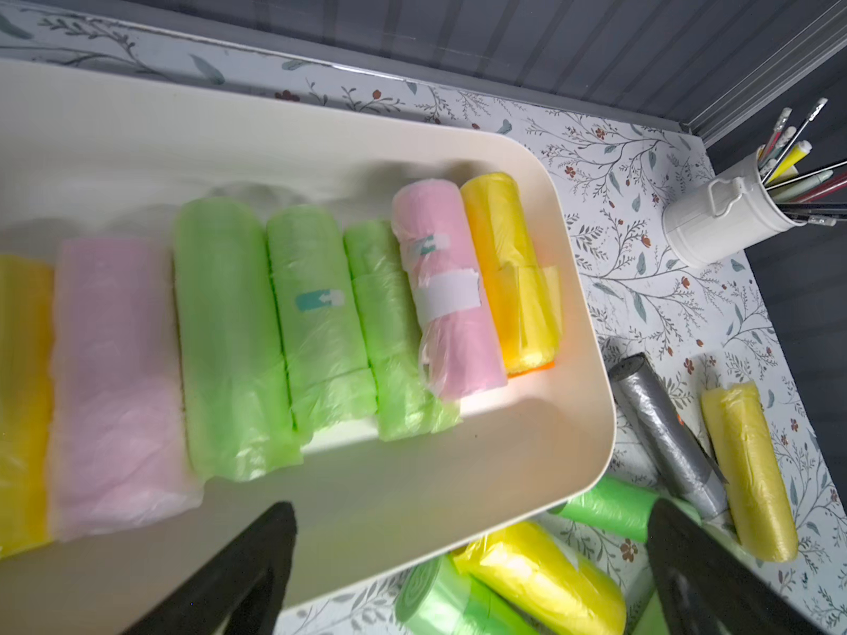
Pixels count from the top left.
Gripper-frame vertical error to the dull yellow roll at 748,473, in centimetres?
Down: 20.2 centimetres
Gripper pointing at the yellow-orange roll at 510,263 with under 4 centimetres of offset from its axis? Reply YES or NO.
YES
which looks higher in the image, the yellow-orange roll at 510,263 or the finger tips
The yellow-orange roll at 510,263
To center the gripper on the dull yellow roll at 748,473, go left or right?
Right
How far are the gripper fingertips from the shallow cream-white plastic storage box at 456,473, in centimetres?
Roughly 17.0 centimetres
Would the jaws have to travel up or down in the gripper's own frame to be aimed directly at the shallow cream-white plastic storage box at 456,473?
Down
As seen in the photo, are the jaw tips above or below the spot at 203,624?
Above
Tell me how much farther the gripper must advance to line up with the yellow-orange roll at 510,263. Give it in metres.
Roughly 0.167 metres
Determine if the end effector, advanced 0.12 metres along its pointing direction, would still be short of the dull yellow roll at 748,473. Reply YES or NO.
YES
